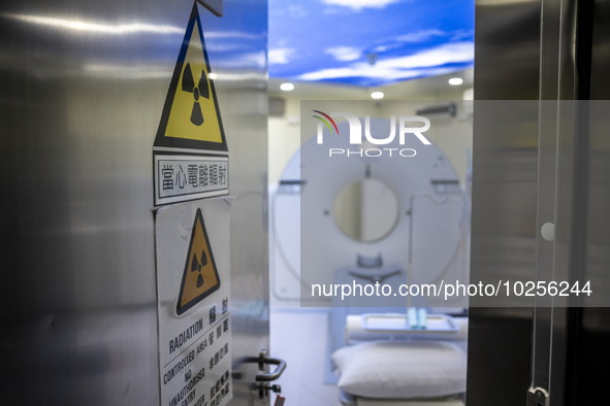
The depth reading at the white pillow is 3.2 m.
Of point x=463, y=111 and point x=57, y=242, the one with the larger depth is point x=463, y=111.
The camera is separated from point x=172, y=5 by 1.7 m.
